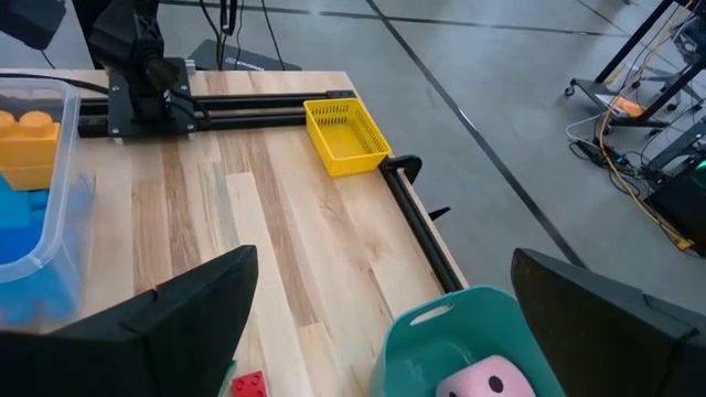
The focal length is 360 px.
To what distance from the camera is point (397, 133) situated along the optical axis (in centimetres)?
215.0

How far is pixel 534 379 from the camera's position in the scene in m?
0.397

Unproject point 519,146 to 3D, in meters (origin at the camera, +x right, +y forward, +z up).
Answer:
(1.107, 2.384, 0.358)

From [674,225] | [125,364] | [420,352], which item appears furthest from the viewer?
[674,225]

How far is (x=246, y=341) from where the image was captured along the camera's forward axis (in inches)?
16.69

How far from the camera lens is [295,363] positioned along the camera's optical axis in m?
0.422

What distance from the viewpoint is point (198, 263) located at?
471 millimetres

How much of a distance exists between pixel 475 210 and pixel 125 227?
5.634ft

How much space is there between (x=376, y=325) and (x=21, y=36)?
0.493m

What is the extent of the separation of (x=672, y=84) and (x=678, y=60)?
908mm

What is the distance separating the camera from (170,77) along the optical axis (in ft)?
1.736

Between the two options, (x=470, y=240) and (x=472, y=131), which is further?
(x=472, y=131)

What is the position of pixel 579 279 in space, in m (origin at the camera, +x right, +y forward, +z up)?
(0.052, 0.082, -0.018)

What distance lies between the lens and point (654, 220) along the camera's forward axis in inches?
87.65

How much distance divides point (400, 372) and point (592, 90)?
3291 mm

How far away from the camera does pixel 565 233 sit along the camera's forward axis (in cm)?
196.2

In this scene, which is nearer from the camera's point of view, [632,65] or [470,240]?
[470,240]
